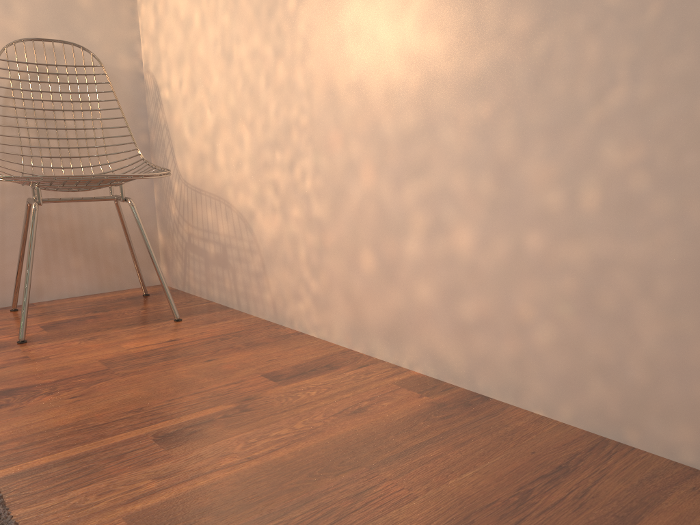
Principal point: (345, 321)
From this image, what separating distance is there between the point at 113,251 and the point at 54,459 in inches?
57.7

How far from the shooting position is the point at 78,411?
1.25m

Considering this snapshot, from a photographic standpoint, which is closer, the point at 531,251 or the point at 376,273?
the point at 531,251

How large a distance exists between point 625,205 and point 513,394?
44 cm

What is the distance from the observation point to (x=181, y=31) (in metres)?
2.04

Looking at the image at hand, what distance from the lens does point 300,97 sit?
1.62 meters

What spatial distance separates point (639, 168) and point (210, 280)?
155cm

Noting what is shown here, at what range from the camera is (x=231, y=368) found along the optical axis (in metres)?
1.50

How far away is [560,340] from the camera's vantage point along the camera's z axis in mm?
1154

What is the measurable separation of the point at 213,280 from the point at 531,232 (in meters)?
1.32

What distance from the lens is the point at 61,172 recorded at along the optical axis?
7.18 ft

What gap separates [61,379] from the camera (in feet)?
4.72

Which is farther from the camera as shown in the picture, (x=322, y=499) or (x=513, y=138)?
(x=513, y=138)

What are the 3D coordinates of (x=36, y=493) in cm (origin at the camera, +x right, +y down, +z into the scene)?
(-48, 27, 94)

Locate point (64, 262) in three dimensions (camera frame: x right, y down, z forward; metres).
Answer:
(-1.05, -0.22, 2.26)

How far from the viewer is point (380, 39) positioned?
1366 millimetres

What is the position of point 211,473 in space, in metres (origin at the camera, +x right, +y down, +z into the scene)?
(-0.22, 0.25, 1.00)

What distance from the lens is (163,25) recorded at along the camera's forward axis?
2127 millimetres

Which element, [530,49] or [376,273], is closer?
[530,49]

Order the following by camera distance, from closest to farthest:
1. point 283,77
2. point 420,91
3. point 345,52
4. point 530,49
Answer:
point 530,49, point 420,91, point 345,52, point 283,77

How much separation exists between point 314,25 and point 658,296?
3.50ft

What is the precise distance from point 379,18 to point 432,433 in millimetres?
924

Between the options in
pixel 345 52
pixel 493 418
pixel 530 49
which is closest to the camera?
pixel 530 49
